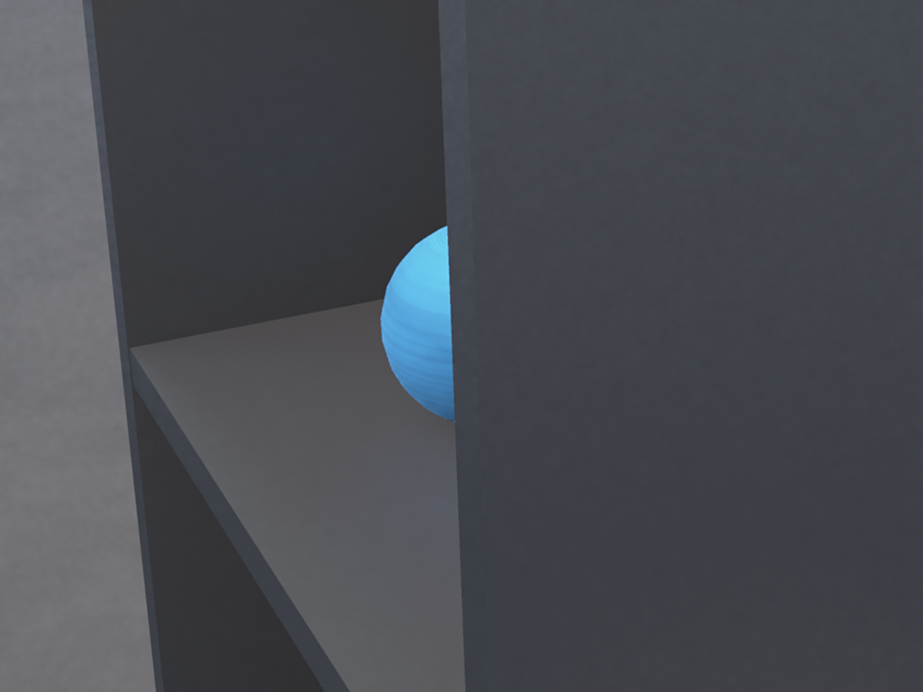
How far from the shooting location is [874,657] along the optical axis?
18.35 inches

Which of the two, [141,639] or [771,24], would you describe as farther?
[141,639]

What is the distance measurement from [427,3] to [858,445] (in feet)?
0.94

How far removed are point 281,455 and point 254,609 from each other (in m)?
0.13

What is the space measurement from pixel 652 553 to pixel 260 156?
0.941 ft

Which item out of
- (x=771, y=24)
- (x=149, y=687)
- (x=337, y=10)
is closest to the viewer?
(x=771, y=24)

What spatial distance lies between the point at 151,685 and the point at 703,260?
0.60 meters

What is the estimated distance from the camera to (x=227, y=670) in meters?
0.76

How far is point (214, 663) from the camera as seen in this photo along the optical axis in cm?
75.3

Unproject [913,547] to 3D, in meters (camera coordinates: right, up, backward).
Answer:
(0.088, -0.039, -0.458)

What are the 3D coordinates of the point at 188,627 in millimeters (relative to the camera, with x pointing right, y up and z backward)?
(-86, -89, -744)

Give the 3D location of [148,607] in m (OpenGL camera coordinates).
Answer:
(-0.099, -0.083, -0.748)

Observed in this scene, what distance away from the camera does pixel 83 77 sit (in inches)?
65.83

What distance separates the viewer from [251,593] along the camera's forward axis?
74.8 cm

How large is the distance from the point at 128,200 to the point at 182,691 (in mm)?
169

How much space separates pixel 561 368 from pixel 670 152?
0.04m

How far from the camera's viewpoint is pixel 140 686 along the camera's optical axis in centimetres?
97.0

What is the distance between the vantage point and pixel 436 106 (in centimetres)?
70.4

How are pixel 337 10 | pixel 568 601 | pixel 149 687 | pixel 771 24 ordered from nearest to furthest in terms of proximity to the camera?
pixel 771 24 < pixel 568 601 < pixel 337 10 < pixel 149 687

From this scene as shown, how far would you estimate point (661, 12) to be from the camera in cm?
39.1

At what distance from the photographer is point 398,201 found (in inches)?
28.03

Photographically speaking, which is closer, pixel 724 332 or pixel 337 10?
pixel 724 332

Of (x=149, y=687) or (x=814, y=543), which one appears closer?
(x=814, y=543)
